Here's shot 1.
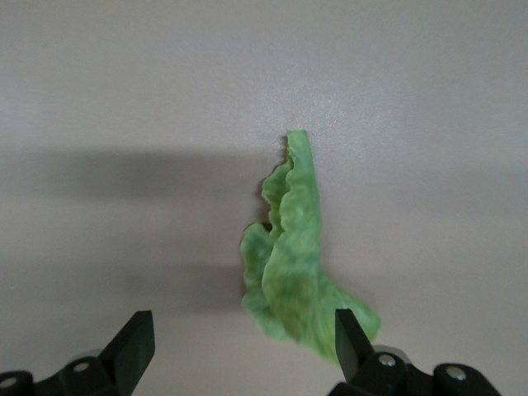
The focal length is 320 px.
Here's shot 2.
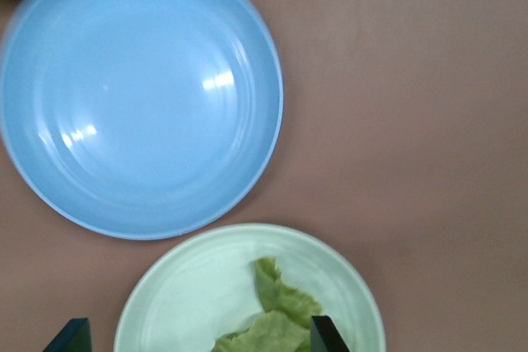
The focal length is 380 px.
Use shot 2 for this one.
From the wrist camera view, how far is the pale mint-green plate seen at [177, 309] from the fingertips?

~104 mm

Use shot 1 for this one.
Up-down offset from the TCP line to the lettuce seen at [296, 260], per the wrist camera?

Up 20 mm

